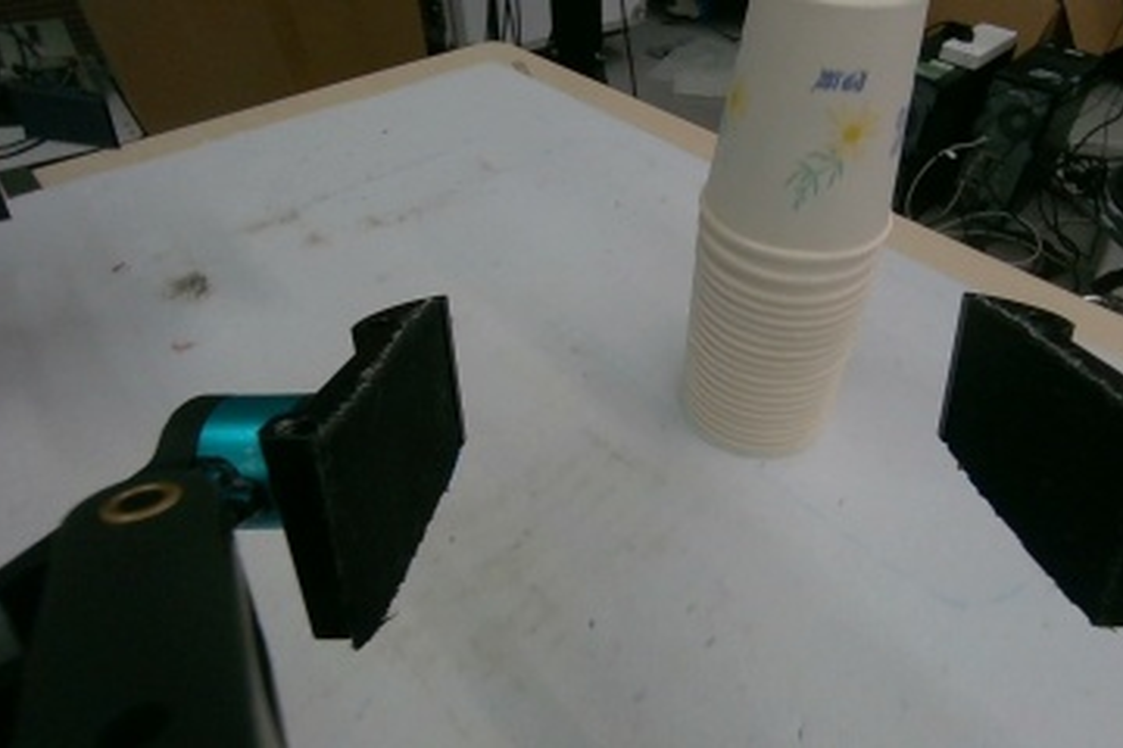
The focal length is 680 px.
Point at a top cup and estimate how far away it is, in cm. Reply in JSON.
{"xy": [803, 176], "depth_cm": 21.8}
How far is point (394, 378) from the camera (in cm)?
8.9
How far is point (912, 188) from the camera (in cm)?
155.1
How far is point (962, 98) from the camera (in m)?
1.471
